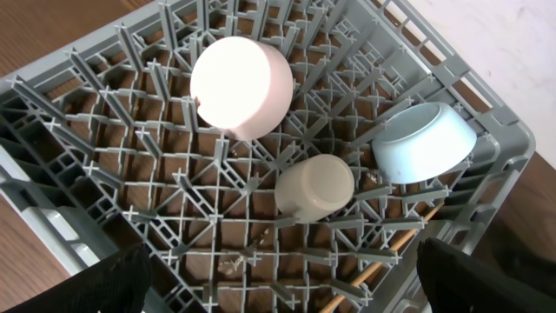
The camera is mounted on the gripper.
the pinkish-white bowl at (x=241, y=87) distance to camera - 289mm
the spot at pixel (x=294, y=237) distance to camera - 361mm
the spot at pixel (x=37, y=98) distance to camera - 289mm
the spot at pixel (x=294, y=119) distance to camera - 392mm
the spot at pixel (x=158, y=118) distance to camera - 361mm
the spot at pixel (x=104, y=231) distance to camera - 307mm
